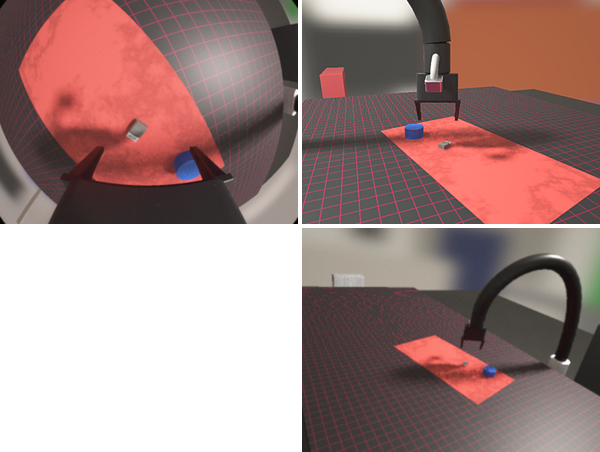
Is the cylinder seen at (x=185, y=167) or point (x=252, y=158) the nearer one? Reply in plain English. Answer: Pretty sure it's the cylinder seen at (x=185, y=167).
What is the distance between the camera and point (x=173, y=121)? Reply in plain English. Answer: Close to 0.162 m.
Give me the direct distance from point (x=141, y=63) to the plug seen at (x=137, y=129). Reply in plain English. Answer: About 0.090 m apart.
